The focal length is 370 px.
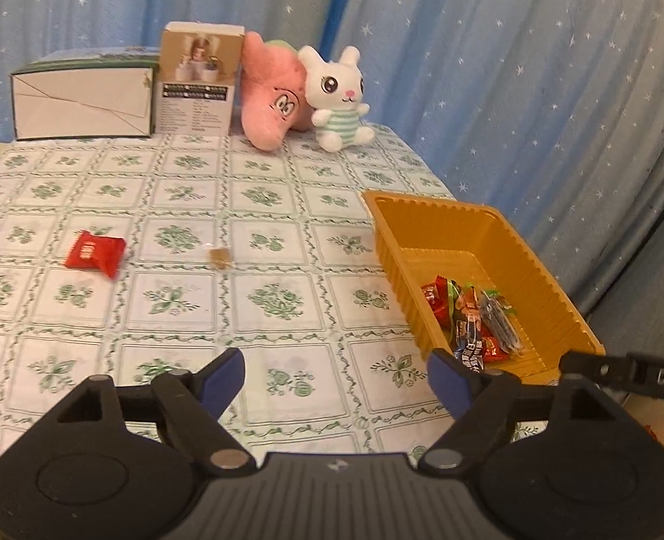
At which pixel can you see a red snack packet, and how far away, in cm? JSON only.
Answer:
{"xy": [95, 252], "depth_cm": 29.8}

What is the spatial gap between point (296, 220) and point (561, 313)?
339 millimetres

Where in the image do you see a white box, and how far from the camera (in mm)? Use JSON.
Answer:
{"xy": [85, 98], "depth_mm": 438}

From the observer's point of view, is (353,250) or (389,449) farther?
(353,250)

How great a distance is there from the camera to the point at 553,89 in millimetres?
765

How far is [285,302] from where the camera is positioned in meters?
0.350

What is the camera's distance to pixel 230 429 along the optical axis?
0.802ft

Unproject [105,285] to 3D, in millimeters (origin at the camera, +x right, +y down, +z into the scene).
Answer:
(-216, 16, 302)

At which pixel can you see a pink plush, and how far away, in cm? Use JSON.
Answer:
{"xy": [271, 98], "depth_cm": 55.8}

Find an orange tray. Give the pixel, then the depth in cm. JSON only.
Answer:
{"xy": [538, 269], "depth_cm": 39.8}

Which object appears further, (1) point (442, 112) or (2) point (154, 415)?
(1) point (442, 112)

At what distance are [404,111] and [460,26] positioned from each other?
271mm

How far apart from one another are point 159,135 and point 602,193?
1209 millimetres

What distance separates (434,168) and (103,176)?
0.822 m

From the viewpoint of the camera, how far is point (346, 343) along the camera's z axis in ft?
1.086

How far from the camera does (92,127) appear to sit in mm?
473

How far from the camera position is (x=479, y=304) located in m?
0.375

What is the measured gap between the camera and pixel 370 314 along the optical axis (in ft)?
1.196

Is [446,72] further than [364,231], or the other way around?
[446,72]

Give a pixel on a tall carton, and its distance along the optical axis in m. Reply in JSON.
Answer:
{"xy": [197, 85], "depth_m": 0.508}

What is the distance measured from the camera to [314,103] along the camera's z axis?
1.866 ft

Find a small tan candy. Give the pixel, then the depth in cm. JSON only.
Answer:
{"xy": [219, 255], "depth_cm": 36.0}

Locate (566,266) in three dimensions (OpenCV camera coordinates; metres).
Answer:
(0.806, -0.010, 1.075)
